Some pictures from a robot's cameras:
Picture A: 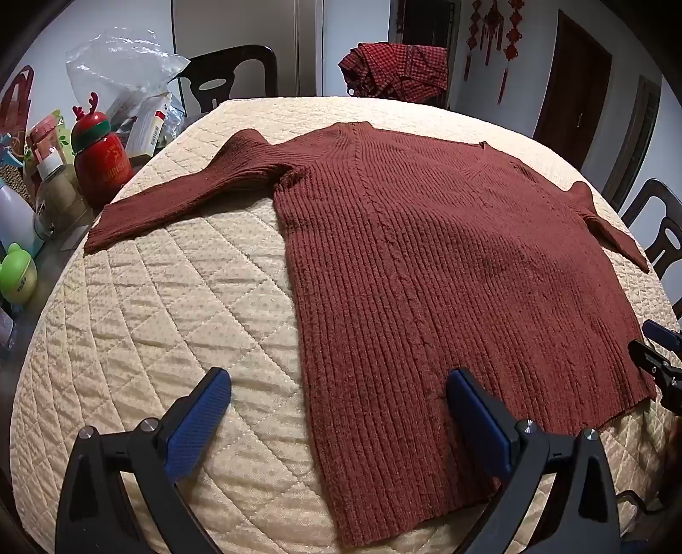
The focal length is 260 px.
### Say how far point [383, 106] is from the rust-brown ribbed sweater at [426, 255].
44.0 cm.

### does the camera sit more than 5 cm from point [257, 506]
Yes.

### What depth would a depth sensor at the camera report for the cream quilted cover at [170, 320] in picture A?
12.3 cm.

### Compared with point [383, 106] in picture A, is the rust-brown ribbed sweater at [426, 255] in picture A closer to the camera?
Yes.

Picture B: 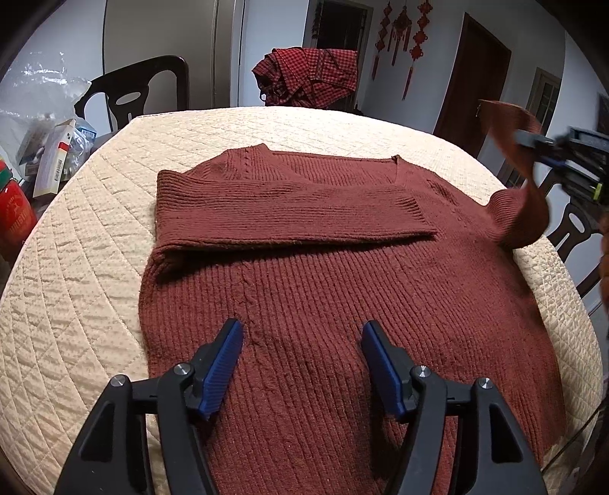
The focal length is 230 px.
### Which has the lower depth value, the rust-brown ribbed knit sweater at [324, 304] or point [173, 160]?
The rust-brown ribbed knit sweater at [324, 304].

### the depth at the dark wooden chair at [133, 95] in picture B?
42.0 cm.

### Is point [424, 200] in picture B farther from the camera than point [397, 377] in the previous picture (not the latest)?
Yes.

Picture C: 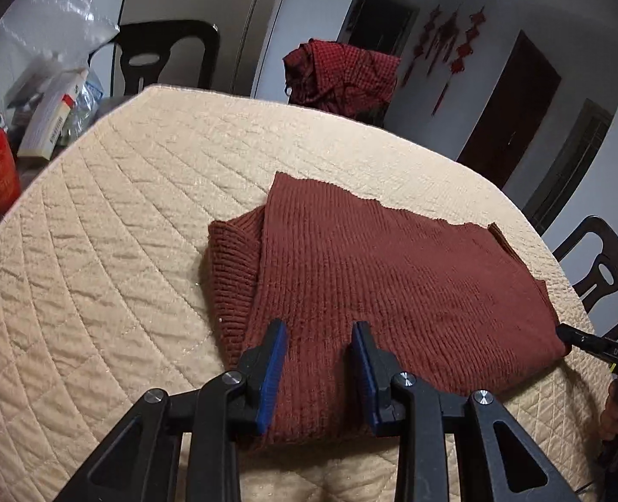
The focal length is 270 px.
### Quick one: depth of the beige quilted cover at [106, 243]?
13.7 cm.

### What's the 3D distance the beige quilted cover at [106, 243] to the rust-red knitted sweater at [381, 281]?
18.2 cm.

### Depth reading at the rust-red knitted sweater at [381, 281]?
16.1 cm.

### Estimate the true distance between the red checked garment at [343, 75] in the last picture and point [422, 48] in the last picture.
219.1 cm.

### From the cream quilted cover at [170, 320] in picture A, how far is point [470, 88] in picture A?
317.6 cm.

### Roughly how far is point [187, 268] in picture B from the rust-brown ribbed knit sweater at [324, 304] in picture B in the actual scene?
8.2 cm.

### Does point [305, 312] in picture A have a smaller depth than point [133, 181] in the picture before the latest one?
Yes.

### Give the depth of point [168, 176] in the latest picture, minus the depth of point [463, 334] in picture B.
8.9 cm.

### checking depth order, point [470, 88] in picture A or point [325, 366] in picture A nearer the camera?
Point [325, 366] in picture A.

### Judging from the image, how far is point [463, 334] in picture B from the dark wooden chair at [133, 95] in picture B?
85.0 cm.

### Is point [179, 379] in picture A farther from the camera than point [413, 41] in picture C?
No.

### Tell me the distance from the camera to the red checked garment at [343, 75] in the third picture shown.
96.2 cm.

